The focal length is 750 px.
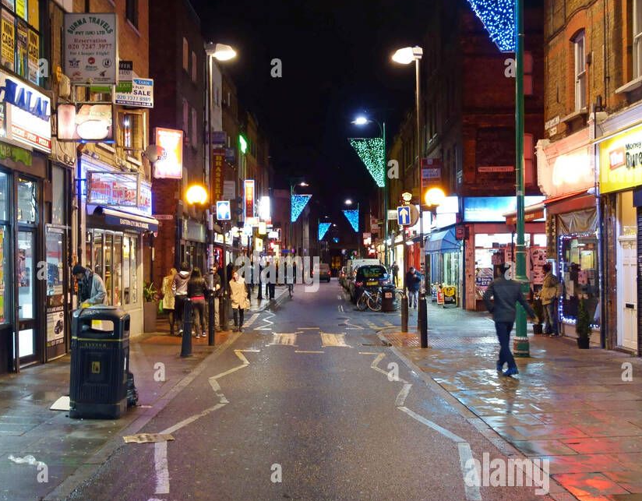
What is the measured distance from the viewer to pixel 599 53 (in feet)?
58.6

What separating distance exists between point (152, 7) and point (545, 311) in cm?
1917

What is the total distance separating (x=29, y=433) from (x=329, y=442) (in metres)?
3.39

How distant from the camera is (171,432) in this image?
27.9 feet

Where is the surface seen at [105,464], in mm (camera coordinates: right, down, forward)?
(-2085, 2071, 7029)

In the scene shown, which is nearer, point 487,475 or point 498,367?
point 487,475

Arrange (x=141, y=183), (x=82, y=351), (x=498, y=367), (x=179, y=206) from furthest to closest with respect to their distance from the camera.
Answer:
1. (x=179, y=206)
2. (x=141, y=183)
3. (x=498, y=367)
4. (x=82, y=351)

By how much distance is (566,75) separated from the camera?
20.2 m

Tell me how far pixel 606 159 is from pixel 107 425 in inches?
500

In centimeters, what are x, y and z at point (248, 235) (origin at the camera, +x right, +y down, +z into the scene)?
(-482, -95, 4943)

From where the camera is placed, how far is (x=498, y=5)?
17.6 metres

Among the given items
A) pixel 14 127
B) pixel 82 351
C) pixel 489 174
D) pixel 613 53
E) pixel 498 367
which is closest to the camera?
pixel 82 351

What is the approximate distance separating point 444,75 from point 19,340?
29.4 m

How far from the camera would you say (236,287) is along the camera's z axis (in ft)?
73.2

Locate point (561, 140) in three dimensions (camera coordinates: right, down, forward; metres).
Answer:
(6.28, -2.85, 20.37)

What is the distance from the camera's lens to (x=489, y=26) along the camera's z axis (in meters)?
18.0

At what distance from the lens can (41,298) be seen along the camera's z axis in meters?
14.3

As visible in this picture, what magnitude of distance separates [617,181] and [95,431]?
40.6ft

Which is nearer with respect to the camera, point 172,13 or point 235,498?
point 235,498

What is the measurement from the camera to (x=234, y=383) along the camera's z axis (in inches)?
482

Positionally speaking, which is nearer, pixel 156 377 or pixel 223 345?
pixel 156 377

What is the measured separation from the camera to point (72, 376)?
9.19m

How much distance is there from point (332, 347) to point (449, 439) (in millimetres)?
9736
